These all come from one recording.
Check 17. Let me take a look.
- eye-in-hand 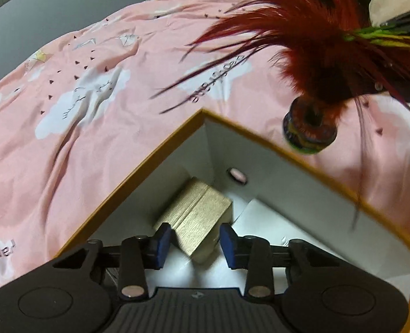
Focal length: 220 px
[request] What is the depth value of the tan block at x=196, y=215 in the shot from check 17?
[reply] 0.17 m, roughly.
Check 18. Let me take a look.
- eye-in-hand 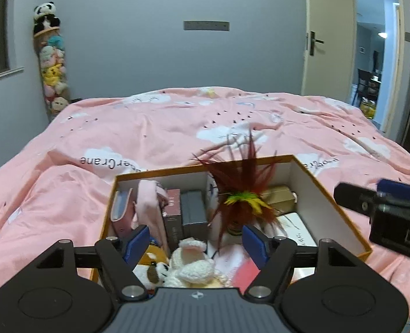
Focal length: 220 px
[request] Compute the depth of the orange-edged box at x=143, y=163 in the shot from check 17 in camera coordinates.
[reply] Maybe 0.13 m.
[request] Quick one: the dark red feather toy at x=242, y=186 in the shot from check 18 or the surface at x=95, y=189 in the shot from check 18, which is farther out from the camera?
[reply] The surface at x=95, y=189 in the shot from check 18 is farther.
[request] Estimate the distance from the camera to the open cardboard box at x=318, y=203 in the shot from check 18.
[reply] 0.28 m or so.
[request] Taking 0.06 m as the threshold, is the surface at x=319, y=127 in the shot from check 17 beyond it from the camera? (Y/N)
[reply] Y
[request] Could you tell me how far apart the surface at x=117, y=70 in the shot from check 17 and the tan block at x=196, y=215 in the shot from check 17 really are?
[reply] About 0.40 m.
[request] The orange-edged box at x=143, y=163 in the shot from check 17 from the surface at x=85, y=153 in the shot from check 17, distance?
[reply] Around 0.20 m, point to point.
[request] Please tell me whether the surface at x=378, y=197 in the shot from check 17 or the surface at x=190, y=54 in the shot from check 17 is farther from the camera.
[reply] The surface at x=190, y=54 in the shot from check 17 lies farther out.
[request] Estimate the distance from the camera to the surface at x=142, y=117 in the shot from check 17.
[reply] Depth: 0.32 m.
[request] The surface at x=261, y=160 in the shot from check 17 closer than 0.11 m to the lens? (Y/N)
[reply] N
